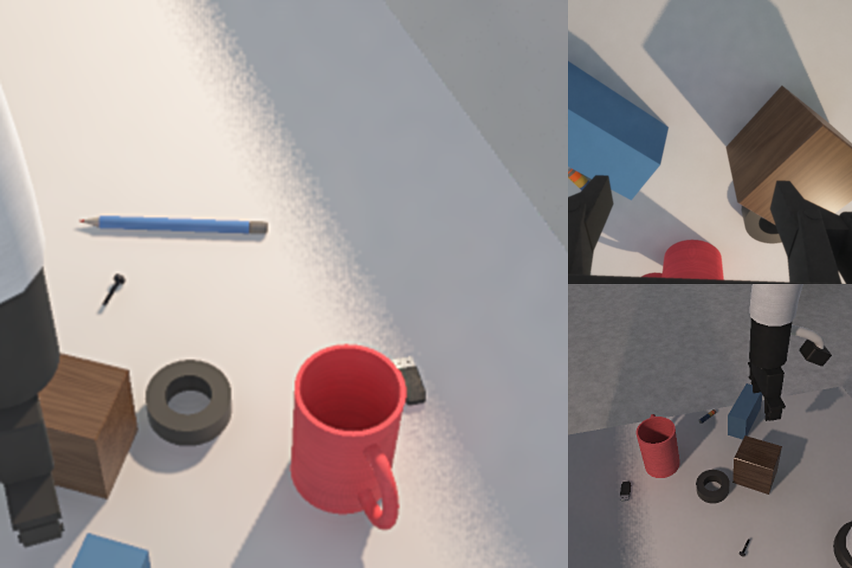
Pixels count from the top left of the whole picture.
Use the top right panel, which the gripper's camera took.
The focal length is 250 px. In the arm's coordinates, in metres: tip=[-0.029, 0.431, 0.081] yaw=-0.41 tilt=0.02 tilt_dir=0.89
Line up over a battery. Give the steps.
Battery: pixel (576, 178)
Where the gripper would land: (693, 102)
Gap right in the image ~ -0.103 m
Gap up in the image ~ -0.071 m
Image right, in the arm's axes = (cos(yaw), sin(yaw)) = (cos(-0.41), sin(-0.41)) = (0.917, -0.399)
Image up, in the arm's axes = (-sin(yaw), cos(yaw)) = (0.399, 0.917)
Move = gap right * image right + gap up * image up = -0.103 * (0.917, -0.399) + (-0.071) * (0.399, 0.917) = (-0.123, -0.024) m
Goal = tip + move = (-0.029, 0.431) + (-0.123, -0.024) = (-0.152, 0.407) m
Length of the move = sqrt((-0.123)**2 + (-0.024)**2) = 0.125 m
Lined up to begin with (within 0.02 m)? 0.125 >= 0.02, so no
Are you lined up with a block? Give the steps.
Block: pixel (796, 158)
Where the gripper would land: (693, 102)
Gap right in the image ~ 0.058 m
Gap up in the image ~ -0.005 m
Image right, in the arm's axes = (cos(yaw), sin(yaw)) = (cos(-0.41), sin(-0.41)) = (0.917, -0.399)
Image up, in the arm's axes = (-sin(yaw), cos(yaw)) = (0.399, 0.917)
Move = gap right * image right + gap up * image up = 0.058 * (0.917, -0.399) + (-0.005) * (0.399, 0.917) = (0.051, -0.028) m
Goal = tip + move = (-0.029, 0.431) + (0.051, -0.028) = (0.022, 0.403) m
Length of the move = sqrt(0.051**2 + (-0.028)**2) = 0.058 m
Lined up (within 0.02 m)? 0.058 >= 0.02, so no
